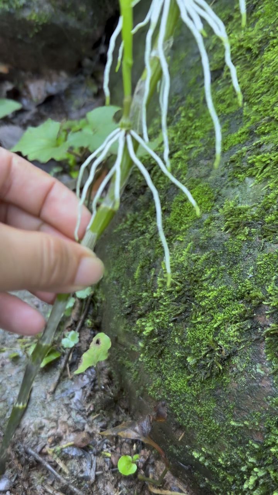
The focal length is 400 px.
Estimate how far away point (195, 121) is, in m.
0.318
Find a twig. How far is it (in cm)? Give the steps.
Location: (69, 350)
Edge pixels: (51, 392), (91, 296)
Size in pixels = √((91 − 51)² + (392 − 296)²) = 104 px
Physical size ≈ 8.7 cm
Depth = focal length × physical size / size in pixels = 400 × 8.7 / 104 = 33.5 cm
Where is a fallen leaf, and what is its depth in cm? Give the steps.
Location: (136, 432)
Edge pixels: (100, 431), (164, 452)
Size in pixels = √((164 − 100)² + (452 − 431)²) = 67 px
Physical size ≈ 4.3 cm
Depth = focal length × physical size / size in pixels = 400 × 4.3 / 67 = 25.7 cm
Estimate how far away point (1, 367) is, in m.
0.336
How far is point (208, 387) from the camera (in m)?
0.242
